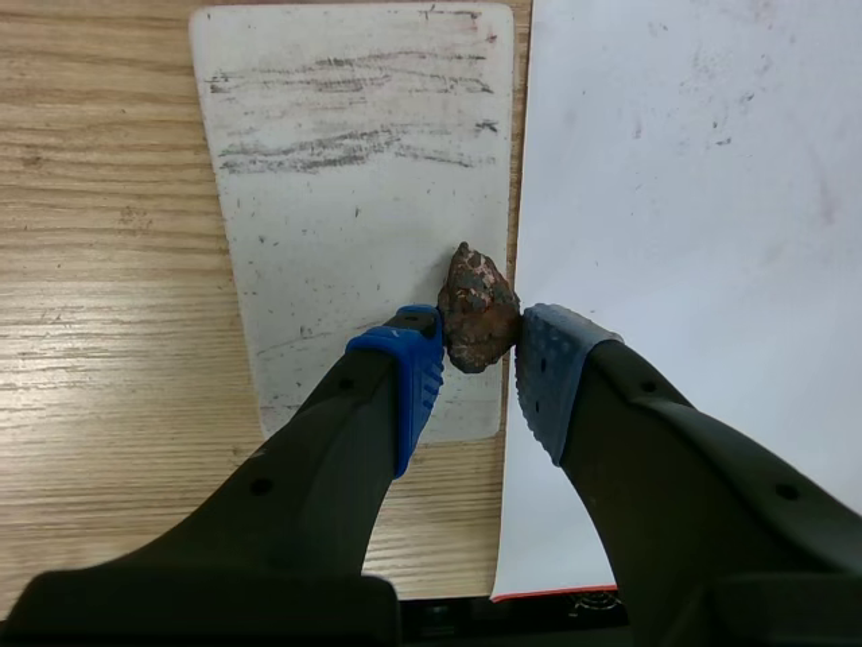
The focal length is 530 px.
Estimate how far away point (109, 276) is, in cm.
12.4
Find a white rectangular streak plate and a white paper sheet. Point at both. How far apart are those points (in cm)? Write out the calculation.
White rectangular streak plate: pixel (358, 255), depth ~ 11.4 cm
White paper sheet: pixel (699, 204), depth ~ 12.5 cm
Difference in the image plane ~ 8.0 cm
Depth difference = 12.5 - 11.4 = 1.1 cm
Total distance = sqrt(difference in the image plane**2 + depth difference**2) = sqrt(8.0**2 + 1.1**2) = 8.1 cm
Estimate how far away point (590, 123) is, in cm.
11.5
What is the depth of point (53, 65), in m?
0.104
